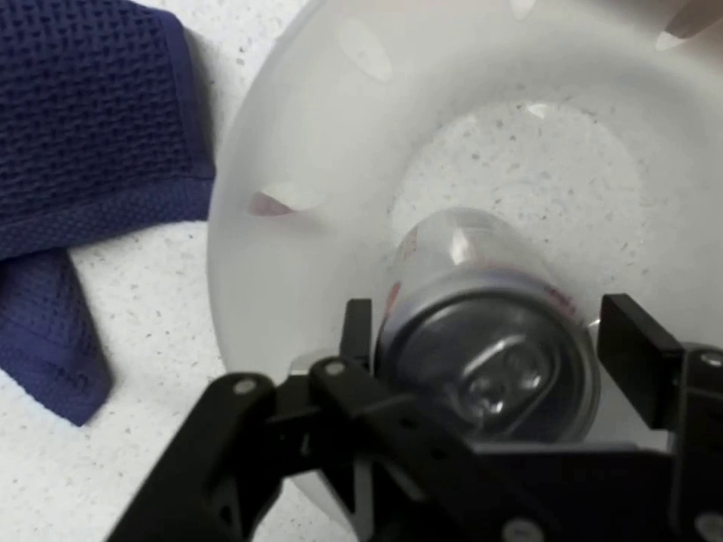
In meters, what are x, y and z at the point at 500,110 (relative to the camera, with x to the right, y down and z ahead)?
(0.055, -0.064, 0.218)

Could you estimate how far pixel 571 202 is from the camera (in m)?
0.23

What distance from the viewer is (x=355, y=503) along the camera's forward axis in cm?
10.8

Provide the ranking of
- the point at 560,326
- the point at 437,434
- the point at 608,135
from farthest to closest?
the point at 608,135 > the point at 560,326 > the point at 437,434

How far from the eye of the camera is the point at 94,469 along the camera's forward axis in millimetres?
280

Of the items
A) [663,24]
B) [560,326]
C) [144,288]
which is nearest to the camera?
[560,326]

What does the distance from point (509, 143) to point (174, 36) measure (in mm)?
133

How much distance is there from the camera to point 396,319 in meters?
0.16

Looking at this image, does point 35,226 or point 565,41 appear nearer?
point 565,41

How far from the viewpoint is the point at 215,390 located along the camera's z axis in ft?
0.38

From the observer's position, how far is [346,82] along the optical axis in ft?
0.72

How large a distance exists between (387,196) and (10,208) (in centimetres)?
14.6

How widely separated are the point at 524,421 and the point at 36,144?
19.6 cm

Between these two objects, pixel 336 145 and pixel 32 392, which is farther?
pixel 32 392

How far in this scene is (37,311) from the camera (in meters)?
0.24

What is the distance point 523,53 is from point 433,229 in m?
0.07

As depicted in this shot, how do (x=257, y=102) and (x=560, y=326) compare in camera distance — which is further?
(x=257, y=102)

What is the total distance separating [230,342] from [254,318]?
0.02m

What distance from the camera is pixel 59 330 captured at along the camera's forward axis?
0.799 feet

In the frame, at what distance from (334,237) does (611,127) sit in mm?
121

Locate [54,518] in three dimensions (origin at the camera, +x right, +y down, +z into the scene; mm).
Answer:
(-156, 127, 289)

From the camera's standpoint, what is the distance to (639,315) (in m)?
0.14

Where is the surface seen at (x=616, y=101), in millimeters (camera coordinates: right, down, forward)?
(99, -66, 212)
